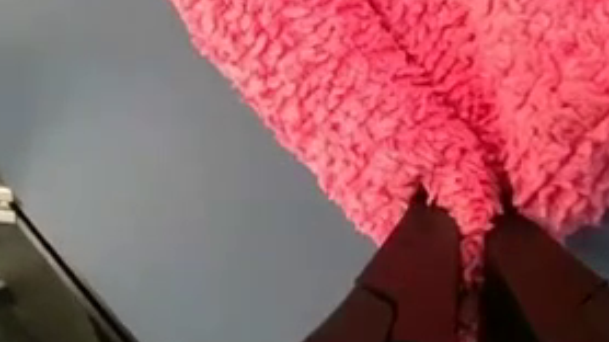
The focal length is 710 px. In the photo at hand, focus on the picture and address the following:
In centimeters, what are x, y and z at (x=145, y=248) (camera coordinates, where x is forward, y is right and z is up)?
(21.6, -4.5, -2.2)

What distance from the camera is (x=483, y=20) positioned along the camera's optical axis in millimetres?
95

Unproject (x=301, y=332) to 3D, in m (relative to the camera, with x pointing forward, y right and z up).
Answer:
(0.165, 0.000, -0.036)

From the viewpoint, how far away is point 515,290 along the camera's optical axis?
0.236 ft

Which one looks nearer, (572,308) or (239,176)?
(572,308)

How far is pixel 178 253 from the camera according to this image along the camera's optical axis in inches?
7.85

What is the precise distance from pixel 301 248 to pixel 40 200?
0.517ft

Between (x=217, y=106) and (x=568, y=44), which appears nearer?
(x=568, y=44)

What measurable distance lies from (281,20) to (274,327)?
0.084 meters

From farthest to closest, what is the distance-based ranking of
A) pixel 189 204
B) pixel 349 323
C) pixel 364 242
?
1. pixel 189 204
2. pixel 364 242
3. pixel 349 323

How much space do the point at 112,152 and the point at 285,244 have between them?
0.076m

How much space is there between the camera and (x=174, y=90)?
0.556 feet

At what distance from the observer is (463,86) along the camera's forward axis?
0.102 m

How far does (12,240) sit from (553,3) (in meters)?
0.286

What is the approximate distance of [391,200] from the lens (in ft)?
0.350

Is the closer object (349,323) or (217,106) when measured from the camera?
(349,323)

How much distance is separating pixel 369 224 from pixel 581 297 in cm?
4.6

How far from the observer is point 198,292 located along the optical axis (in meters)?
0.199

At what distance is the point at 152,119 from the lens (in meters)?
0.183

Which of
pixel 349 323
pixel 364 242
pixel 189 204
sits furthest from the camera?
pixel 189 204

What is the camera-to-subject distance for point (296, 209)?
14.9 centimetres

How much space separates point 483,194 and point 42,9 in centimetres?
16.3

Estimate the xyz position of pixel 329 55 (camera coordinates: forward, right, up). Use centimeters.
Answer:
(11.1, 0.4, 1.8)
